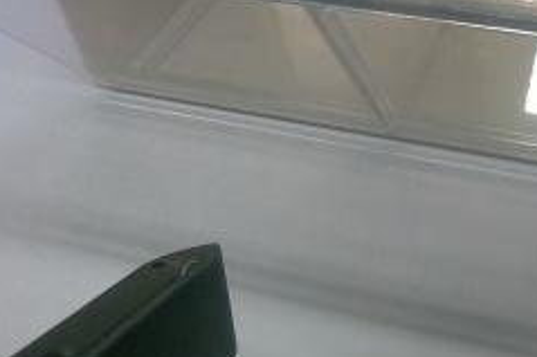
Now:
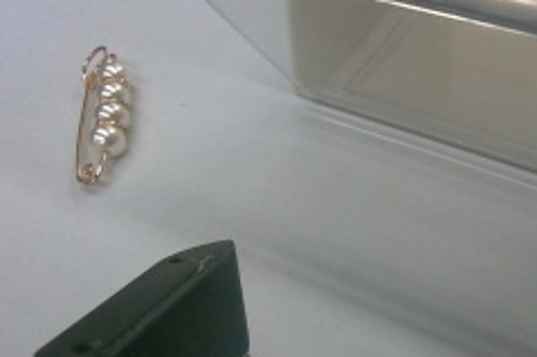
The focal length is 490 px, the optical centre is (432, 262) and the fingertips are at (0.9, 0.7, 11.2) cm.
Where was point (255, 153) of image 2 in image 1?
[52, 145]
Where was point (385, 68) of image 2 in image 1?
[178, 49]
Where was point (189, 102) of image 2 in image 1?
out of view
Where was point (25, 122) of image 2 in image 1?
out of view
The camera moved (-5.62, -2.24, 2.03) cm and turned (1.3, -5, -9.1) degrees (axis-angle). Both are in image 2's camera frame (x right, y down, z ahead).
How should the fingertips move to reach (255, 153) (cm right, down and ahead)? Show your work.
In image 1: (52, 145)
Lens distortion: small
Without the rotation = (52, 145) rotated by (-1.3, 5, 9.1) degrees = (139, 112)
Shift in x = 139 - 255 = -116 px
Pixels from centre = 139 - 432 = -293 px
Depth = (focal length · move right - pixels from centre · move ahead) / shift = (490 · (-5.62) - (-293) · 2.03) / (-116) = (-2753.8 - (-594.79)) / (-116) = -2159.01 / (-116) = 18.6 cm
Right of the camera = (x - centre x) · depth / focal length = (255 - 432) · 18.6 / 490 = -6.7 cm
Down from the camera = (y - centre y) · depth / focal length = (153 - 262) · 18.6 / 490 = -4.1 cm
Offset = (right, down, depth) - fingertips = (-6.7, -4.1, 18.6) - (0.9, 0.7, 11.2) = (-7.6, -4.8, 7.4) cm
Is that point where the fingertips would close? no
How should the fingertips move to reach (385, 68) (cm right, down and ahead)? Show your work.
In image 1: (178, 49)
Lens distortion: small
Without the rotation = (178, 49) rotated by (-1.3, 5, 9.1) degrees = (266, 37)
Shift in x = 266 - 385 = -119 px
Pixels from centre = 266 - 432 = -166 px
Depth = (focal length · move right - pixels from centre · move ahead) / shift = (490 · (-5.62) - (-166) · 2.03) / (-119) = (-2753.8 - (-336.98)) / (-119) = -2416.82 / (-119) = 20.3 cm
Right of the camera = (x - centre x) · depth / focal length = (385 - 432) · 20.3 / 490 = -1.9 cm
Down from the camera = (y - centre y) · depth / focal length = (68 - 262) · 20.3 / 490 = -8.0 cm
Offset = (right, down, depth) - fingertips = (-1.9, -8.0, 20.3) - (0.9, 0.7, 11.2) = (-2.8, -8.7, 9.1) cm
Is that point where the fingertips would close? no
